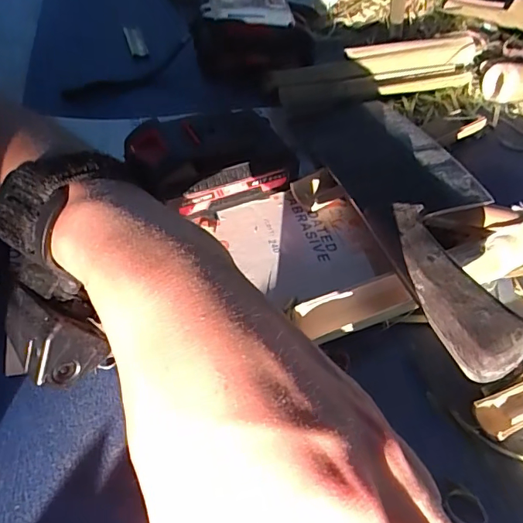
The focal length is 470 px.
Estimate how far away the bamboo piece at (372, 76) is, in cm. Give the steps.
Edges: (268, 83), (475, 56)
Physical size: about 20.6 cm
Apparent size = sqrt((475 - 268)^2 + (83 - 56)^2) = 209 px
Depth = focal length * physical size / apparent size = 470 * 20.6 / 209 = 46.3 cm
